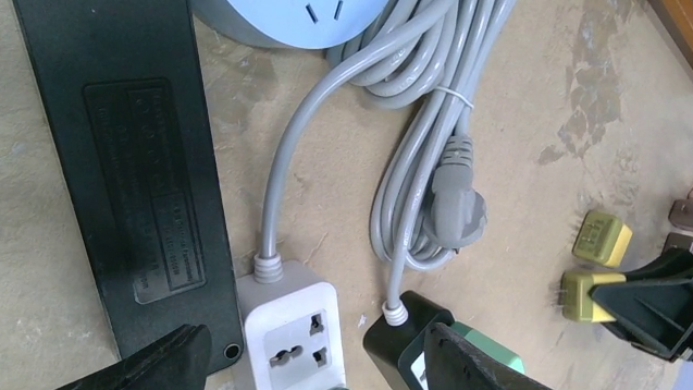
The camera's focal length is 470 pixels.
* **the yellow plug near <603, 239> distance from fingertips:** 343 millimeters
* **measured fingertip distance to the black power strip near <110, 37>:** 110 millimeters
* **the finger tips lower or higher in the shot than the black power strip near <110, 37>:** lower
